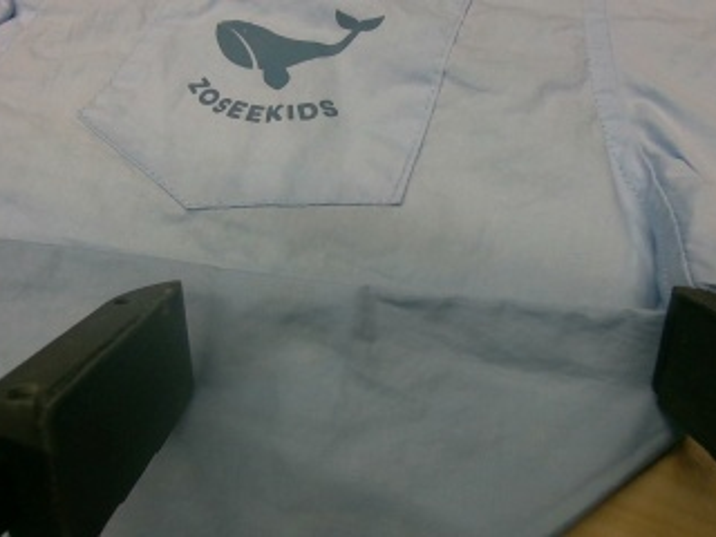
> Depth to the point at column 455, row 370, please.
0.093m
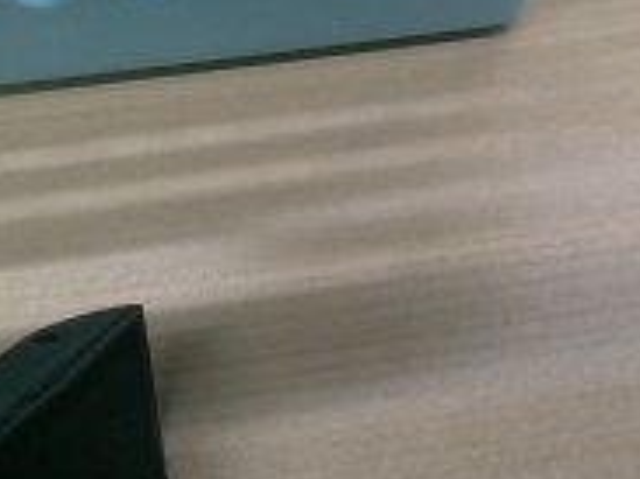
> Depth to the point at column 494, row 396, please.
0.105m
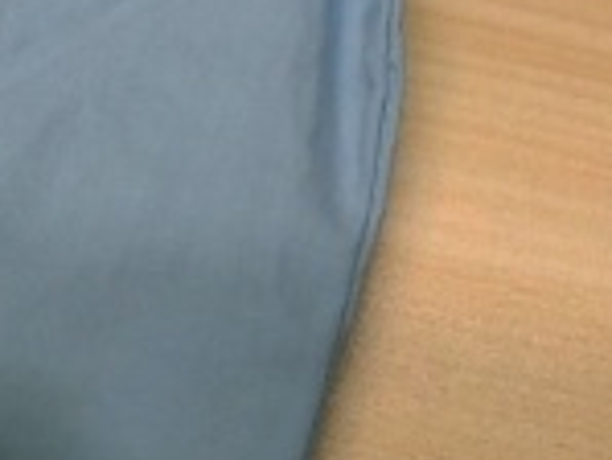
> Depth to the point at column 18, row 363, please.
0.106m
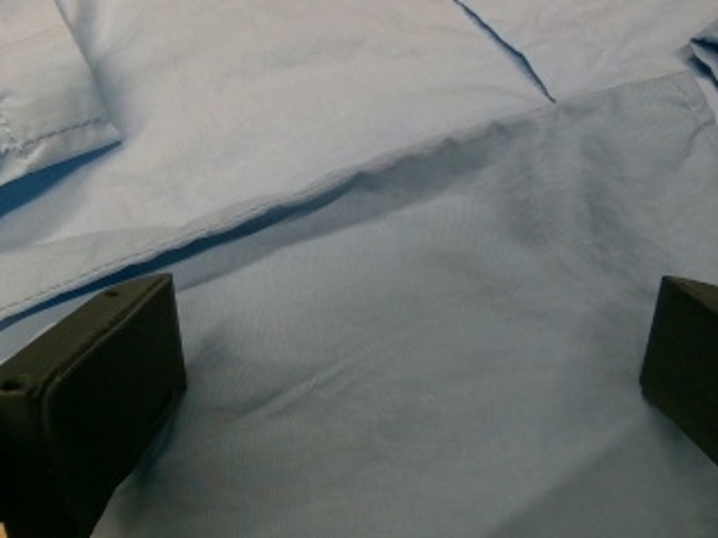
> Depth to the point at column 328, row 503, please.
0.110m
